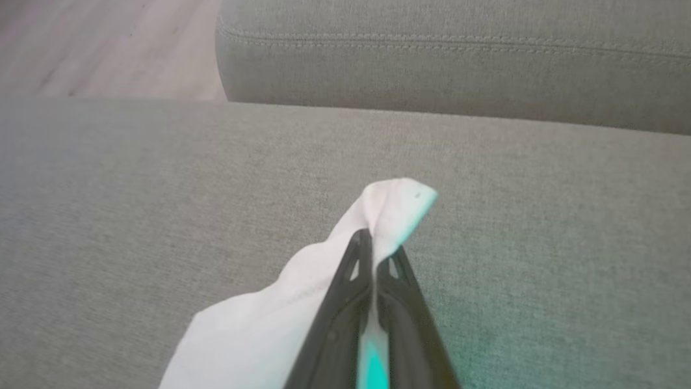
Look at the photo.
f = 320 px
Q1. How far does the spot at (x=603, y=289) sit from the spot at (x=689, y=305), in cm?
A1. Around 3.1 centimeters, point to point.

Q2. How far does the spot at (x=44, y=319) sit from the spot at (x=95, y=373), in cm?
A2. Around 5.1 centimeters, point to point.

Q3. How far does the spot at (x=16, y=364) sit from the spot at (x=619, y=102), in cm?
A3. Around 41.2 centimeters, point to point.

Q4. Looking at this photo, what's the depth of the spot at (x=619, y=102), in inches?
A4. Estimated at 9.0 inches.

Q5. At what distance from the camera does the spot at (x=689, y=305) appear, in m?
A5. Approximately 0.104 meters.

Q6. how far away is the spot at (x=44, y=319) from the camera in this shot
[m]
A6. The camera is 0.167 meters from the spot at (x=44, y=319).

